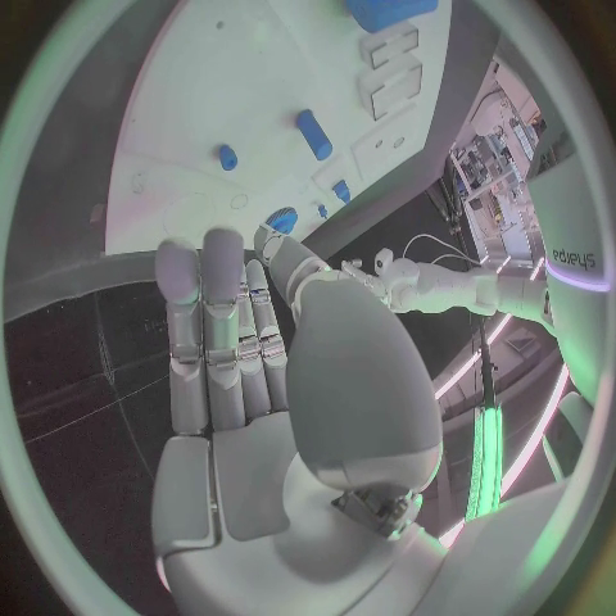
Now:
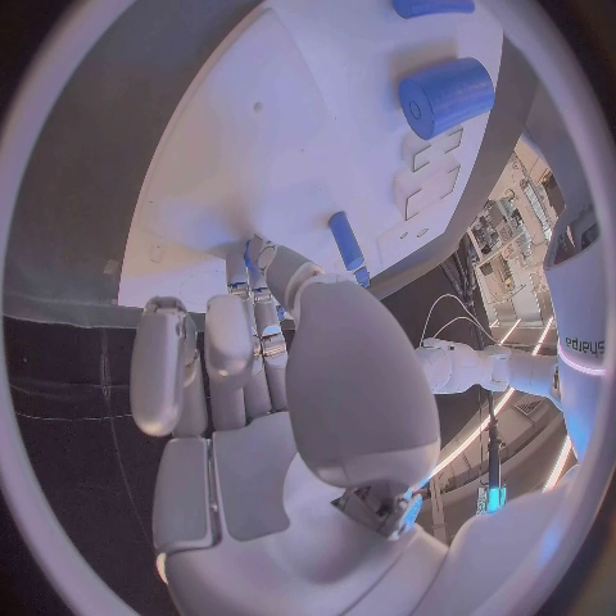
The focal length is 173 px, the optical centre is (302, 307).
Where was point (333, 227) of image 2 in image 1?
[300, 125]
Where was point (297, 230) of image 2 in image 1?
[267, 135]
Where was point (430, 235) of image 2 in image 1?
[408, 149]
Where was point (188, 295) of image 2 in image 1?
[171, 227]
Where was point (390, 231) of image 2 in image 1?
[364, 138]
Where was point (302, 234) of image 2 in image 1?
[273, 140]
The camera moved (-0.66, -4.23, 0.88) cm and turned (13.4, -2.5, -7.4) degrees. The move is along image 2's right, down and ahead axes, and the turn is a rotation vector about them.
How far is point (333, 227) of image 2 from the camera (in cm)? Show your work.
Same point in image 1: (300, 125)
Lens distortion: too large to triangulate
Estimated depth ≈ 13.5 cm
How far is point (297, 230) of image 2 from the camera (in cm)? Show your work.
Same point in image 1: (267, 135)
Lens distortion: too large to triangulate
Estimated depth ≈ 14.6 cm
